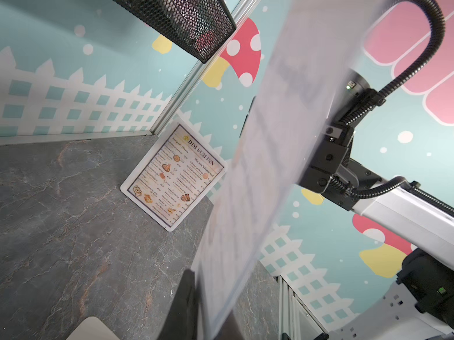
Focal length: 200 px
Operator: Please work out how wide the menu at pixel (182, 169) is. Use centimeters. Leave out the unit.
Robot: 13.8
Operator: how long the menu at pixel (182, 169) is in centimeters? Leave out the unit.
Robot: 19.5
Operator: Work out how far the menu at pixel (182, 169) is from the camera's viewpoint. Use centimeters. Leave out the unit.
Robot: 46.3
